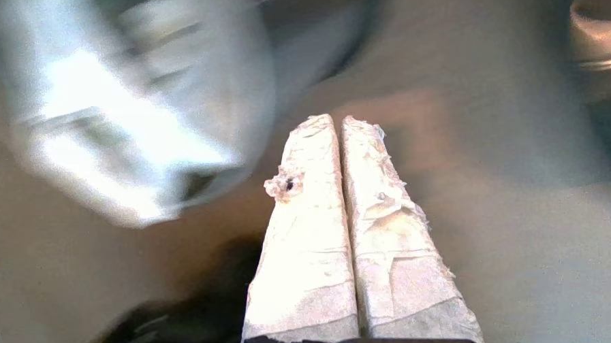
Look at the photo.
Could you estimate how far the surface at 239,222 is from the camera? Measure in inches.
approx. 27.2 in
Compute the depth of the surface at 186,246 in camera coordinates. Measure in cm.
approx. 75.6 cm
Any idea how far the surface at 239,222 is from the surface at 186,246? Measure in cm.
approx. 12.9 cm
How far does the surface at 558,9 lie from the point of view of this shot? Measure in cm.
approx. 42.8 cm
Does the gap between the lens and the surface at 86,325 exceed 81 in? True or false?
false
